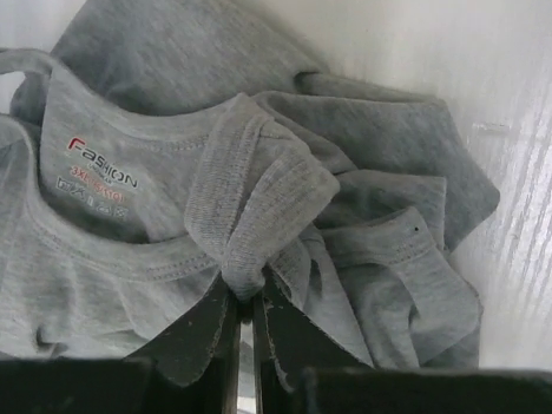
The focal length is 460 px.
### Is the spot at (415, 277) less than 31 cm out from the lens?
yes

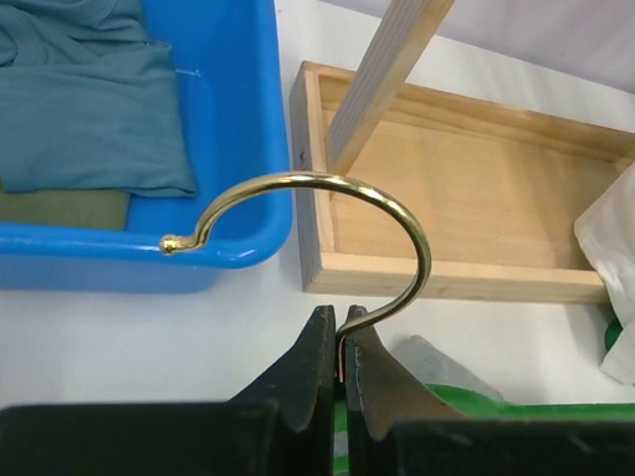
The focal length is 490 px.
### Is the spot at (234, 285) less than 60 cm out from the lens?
yes

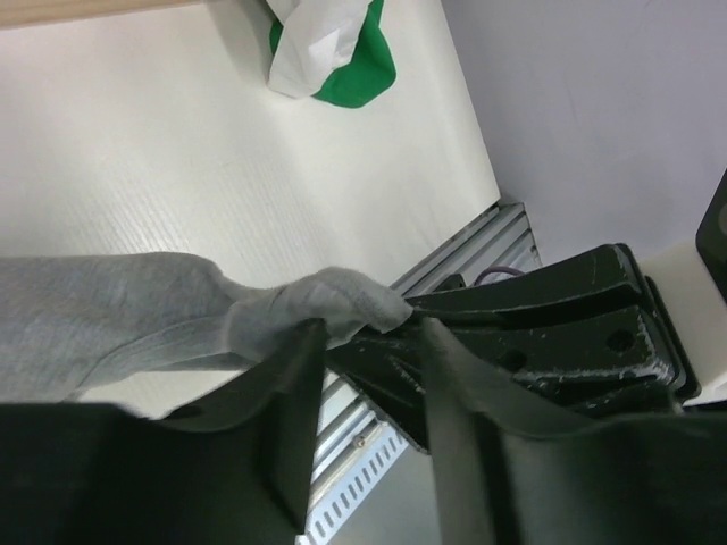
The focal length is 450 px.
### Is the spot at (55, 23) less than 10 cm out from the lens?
no

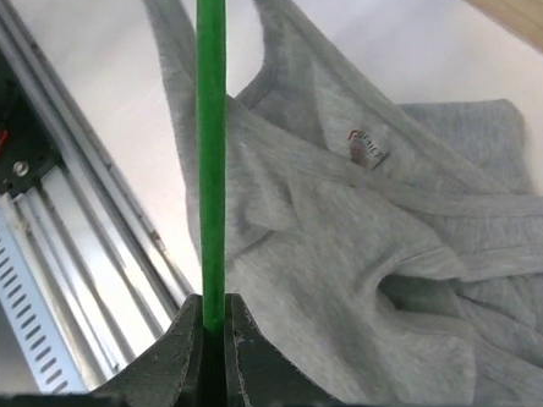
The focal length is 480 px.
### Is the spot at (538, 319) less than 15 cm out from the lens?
no

